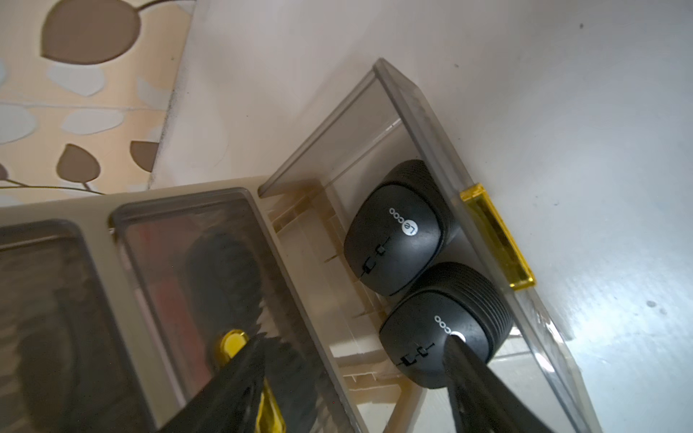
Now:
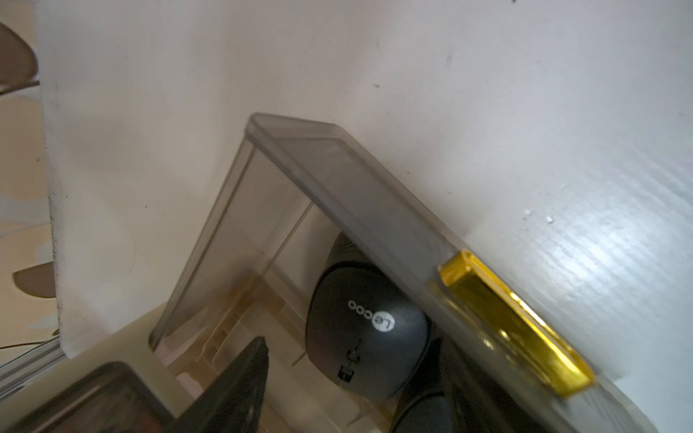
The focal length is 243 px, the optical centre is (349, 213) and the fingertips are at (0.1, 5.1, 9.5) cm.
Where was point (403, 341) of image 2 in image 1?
[419, 247]
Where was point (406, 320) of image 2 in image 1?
[426, 231]
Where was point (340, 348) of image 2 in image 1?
[372, 242]
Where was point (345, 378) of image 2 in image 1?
[367, 270]
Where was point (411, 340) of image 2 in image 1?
[425, 247]
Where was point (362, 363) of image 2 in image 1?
[384, 256]
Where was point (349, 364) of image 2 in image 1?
[375, 256]
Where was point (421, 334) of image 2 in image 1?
[433, 244]
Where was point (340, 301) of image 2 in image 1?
[384, 207]
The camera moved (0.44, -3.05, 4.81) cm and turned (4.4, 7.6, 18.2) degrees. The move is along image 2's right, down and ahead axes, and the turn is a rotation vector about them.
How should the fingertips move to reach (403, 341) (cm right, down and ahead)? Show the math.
Same point in image 1: (419, 247)
Lens distortion: small
Corrected for the turn = (419, 247) rotated by (-4.4, -7.6, -18.2) degrees = (396, 246)
Shift in y = 246 - 341 = -95 px
Pixels from centre = 246 - 213 = 33 px
Depth = (focal length × move down - pixels from centre × move ahead) / shift = (243 × (-3.05) - 33 × 4.81) / (-95) = (-741.15 - 158.73) / (-95) = -899.88 / (-95) = 9.5 cm
Right of the camera ≈ 2.1 cm
Down from the camera ≈ 4.7 cm
From the fingertips = (right, down, depth) - fingertips = (2.1, 4.7, 9.5) - (0.1, 5.1, 9.5) = (2.0, -0.4, 0.0) cm
Between the fingers? maybe
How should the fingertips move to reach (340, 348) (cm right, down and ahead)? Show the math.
Same point in image 1: (372, 242)
Lens distortion: small
Corrected for the turn = (372, 242) rotated by (-4.4, -7.6, -18.2) degrees = (351, 257)
Shift in y = 257 - 348 = -91 px
Pixels from centre = 257 - 213 = 44 px
Depth = (focal length × move down - pixels from centre × move ahead) / shift = (243 × (-3.05) - 44 × 4.81) / (-91) = (-741.15 - 211.64) / (-91) = -952.79 / (-91) = 10.5 cm
Right of the camera ≈ -0.4 cm
Down from the camera ≈ 5.5 cm
From the fingertips = (right, down, depth) - fingertips = (-0.4, 5.5, 10.5) - (0.1, 5.1, 9.5) = (-0.5, 0.4, 1.0) cm
Between the fingers? maybe
